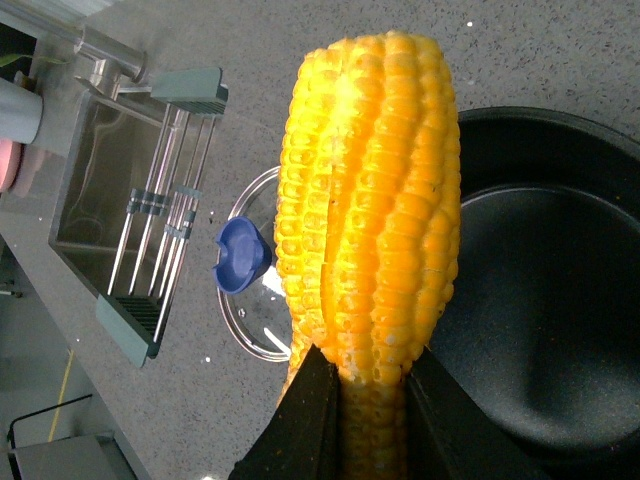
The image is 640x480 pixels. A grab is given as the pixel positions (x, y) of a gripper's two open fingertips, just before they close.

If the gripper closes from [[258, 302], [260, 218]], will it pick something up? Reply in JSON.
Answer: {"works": true}

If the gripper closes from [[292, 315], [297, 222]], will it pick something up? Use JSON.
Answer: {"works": false, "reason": "slips"}

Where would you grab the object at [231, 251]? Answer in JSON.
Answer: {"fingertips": [[254, 308], [270, 209]]}

